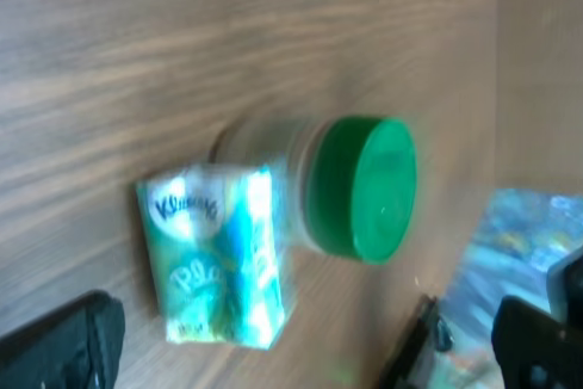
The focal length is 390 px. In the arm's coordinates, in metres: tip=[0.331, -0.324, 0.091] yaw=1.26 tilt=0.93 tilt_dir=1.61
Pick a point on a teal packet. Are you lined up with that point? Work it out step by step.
Teal packet: at (205, 204)
Spot straight below the gripper: (108, 229)
Offset right in the picture ≈ 0.022 m
Offset up in the picture ≈ 0.012 m
Picture right, in the arm's axes = (cos(yaw), sin(yaw)) = (cos(1.26), sin(1.26)) = (0.306, 0.952)
Picture up, in the arm's axes = (-sin(yaw), cos(yaw)) = (-0.952, 0.306)
Move = offset right · picture right + offset up · picture up = 0.022 · (0.306, 0.952) + 0.012 · (-0.952, 0.306) = (-0.005, 0.025) m
Target = tip + move = (0.331, -0.324) + (-0.005, 0.025) = (0.326, -0.299) m
Length of the move = √((-0.005)² + 0.025²) = 0.025 m
Lined up (within 0.02 m)? 0.025 ≥ 0.02, so no
